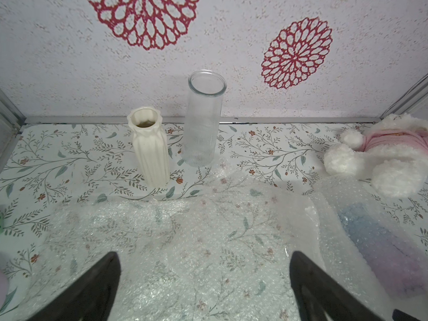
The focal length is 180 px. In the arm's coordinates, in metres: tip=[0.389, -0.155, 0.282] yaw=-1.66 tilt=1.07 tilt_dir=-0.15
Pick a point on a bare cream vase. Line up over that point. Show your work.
Bare cream vase: at (149, 150)
Spot straight below the gripper: (190, 281)
Gap right in the image ≈ -0.081 m
Gap up in the image ≈ 0.162 m
Image right, in the arm's axes = (cos(yaw), sin(yaw)) = (cos(-1.66), sin(-1.66)) = (-0.089, -0.996)
Image up, in the arm's axes = (-sin(yaw), cos(yaw)) = (0.996, -0.089)
Move = gap right × image right + gap up × image up = -0.081 × (-0.089, -0.996) + 0.162 × (0.996, -0.089) = (0.169, 0.066) m
Target = tip + move = (0.389, -0.155) + (0.169, 0.066) = (0.558, -0.089) m
Distance to move = √(0.169² + 0.066²) = 0.181 m
Lined up already (within 0.02 m)? 0.181 ≥ 0.02, so no
